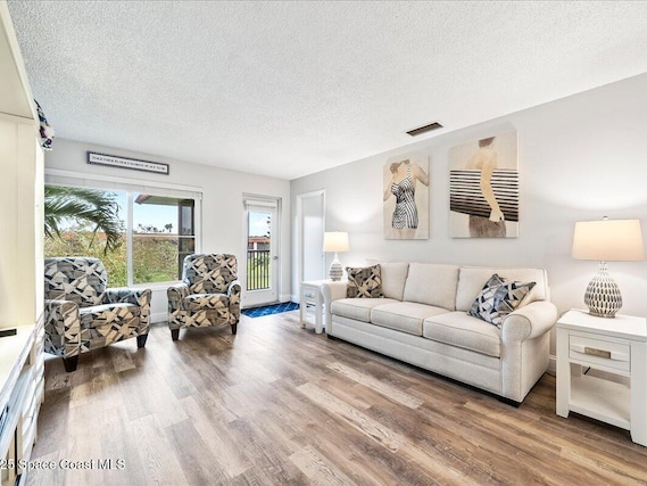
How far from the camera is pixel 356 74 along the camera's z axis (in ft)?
7.06

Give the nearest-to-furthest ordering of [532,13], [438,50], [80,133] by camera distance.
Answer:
[532,13], [438,50], [80,133]

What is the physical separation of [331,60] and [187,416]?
8.38 ft

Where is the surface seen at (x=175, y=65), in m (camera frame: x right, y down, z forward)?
(-1.02, -1.24, 2.10)

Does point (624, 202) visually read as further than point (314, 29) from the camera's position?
Yes

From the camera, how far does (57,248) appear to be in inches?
142

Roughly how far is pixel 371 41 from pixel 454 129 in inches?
67.9

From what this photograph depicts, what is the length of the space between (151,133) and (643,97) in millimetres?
4489

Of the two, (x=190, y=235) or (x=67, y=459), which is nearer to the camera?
(x=67, y=459)

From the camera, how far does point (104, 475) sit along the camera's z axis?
1501 millimetres

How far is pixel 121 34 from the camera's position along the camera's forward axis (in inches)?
71.1

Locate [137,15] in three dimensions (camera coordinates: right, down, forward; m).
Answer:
(-1.02, -1.24, 1.65)

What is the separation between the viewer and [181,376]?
2555mm

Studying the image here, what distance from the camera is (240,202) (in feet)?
16.6

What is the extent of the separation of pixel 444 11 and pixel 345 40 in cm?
57

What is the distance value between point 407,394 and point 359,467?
0.83 meters

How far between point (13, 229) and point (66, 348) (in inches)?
63.6

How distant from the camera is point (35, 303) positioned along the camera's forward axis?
1.61 meters

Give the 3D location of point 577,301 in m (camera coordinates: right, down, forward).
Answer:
(2.11, 0.48, 2.37)

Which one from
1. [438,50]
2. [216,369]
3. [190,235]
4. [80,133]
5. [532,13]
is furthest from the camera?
[190,235]

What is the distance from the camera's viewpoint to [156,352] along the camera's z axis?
3.12 m

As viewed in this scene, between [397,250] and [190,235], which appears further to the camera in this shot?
[190,235]

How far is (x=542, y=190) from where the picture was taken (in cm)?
257
